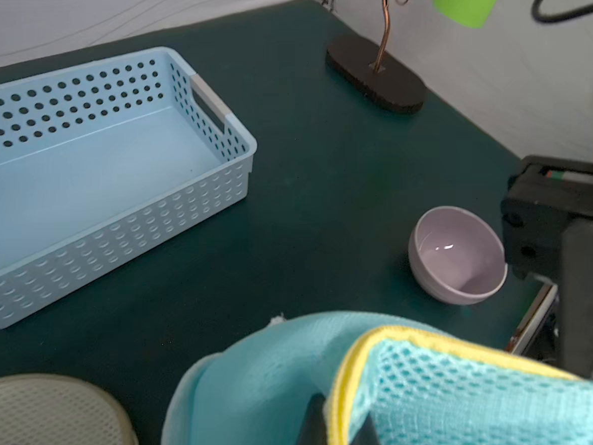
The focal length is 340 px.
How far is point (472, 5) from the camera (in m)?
0.448
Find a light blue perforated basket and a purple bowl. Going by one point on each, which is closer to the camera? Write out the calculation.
Light blue perforated basket: at (26, 182), depth ≈ 39.1 cm
Purple bowl: at (455, 249), depth ≈ 43.8 cm
Compare the depths: 39.1 < 43.8
Closer to the camera: light blue perforated basket
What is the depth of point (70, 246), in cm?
29.4
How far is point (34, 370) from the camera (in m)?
0.303
